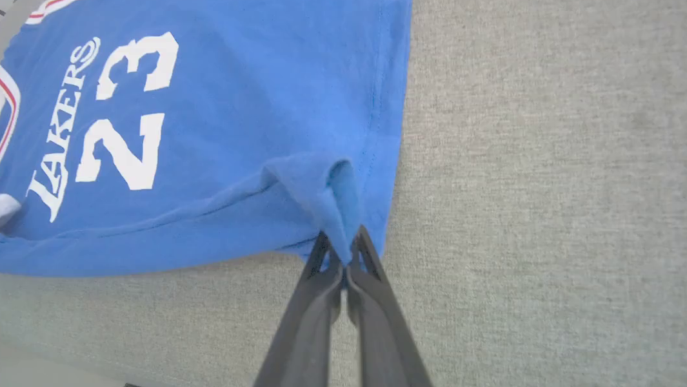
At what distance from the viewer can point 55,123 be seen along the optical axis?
27.0 cm

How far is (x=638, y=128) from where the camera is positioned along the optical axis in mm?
139

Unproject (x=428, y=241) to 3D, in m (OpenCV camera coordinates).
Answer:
(0.041, 0.024, 0.156)

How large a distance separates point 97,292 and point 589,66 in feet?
1.08

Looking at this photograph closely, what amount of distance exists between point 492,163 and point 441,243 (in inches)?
1.78

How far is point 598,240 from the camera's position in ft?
0.45

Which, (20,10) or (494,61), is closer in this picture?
(494,61)

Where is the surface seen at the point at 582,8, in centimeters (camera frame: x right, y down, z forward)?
(11.8, -9.1, 15.8)

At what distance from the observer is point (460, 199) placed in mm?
155

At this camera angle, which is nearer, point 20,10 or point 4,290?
point 4,290

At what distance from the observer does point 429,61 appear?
17.5 cm

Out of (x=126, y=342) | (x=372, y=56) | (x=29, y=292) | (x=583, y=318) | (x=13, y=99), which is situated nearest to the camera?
(x=583, y=318)

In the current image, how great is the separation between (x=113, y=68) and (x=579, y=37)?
12.86 inches

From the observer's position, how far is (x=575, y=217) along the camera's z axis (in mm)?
140

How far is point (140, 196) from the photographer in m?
0.22

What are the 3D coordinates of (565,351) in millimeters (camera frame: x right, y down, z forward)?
(92, 65, 131)

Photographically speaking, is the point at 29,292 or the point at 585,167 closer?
the point at 585,167

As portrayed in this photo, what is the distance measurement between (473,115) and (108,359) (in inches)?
11.05

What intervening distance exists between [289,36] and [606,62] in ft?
0.57

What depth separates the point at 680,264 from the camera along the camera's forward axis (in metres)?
0.13

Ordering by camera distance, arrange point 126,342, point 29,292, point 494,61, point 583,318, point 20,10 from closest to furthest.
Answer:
1. point 583,318
2. point 494,61
3. point 126,342
4. point 29,292
5. point 20,10

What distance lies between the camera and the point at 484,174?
0.505 ft

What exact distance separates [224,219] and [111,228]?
10.3 centimetres
